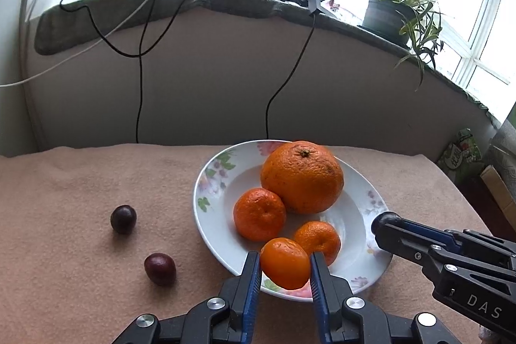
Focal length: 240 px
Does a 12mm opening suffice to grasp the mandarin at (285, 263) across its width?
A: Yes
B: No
B
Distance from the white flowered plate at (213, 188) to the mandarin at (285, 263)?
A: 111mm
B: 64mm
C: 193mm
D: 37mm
A
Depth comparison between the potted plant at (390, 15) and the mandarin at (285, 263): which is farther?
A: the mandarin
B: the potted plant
B
